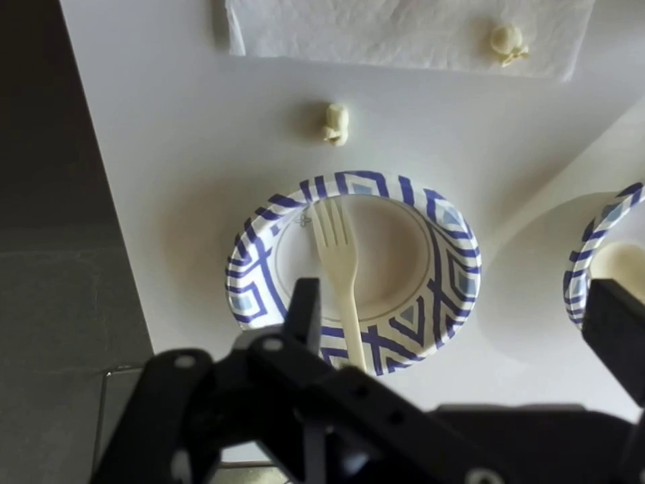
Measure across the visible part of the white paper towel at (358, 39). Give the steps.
Real size ≈ 18.0 cm
Edges: (230, 39), (582, 39)
Apparent size = 582 - 230 = 352 px
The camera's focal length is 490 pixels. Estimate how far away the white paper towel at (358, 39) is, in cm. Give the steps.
Distance from the camera = focal length · real size / apparent size = 490 · 18.0 / 352 = 25.1 cm
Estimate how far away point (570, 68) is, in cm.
26.4
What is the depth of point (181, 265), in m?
0.32
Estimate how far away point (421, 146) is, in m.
0.28
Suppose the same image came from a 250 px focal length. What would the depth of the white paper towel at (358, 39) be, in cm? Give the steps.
Distance from the camera = focal length · real size / apparent size = 250 · 18.0 / 352 = 12.8 cm
